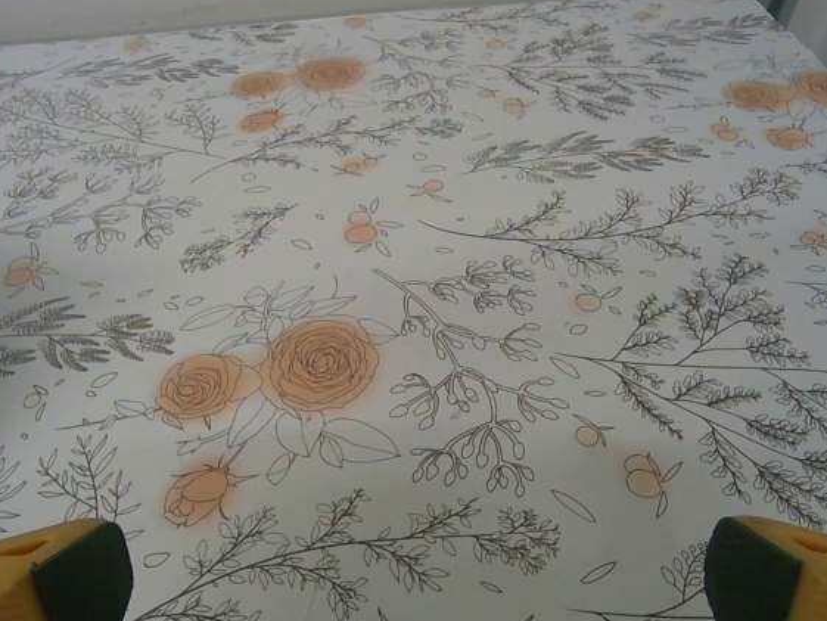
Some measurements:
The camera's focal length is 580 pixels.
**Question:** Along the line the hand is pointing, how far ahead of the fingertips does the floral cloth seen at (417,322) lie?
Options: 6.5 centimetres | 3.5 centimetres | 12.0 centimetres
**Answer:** 12.0 centimetres

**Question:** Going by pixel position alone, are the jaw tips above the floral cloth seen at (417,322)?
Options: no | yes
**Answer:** no

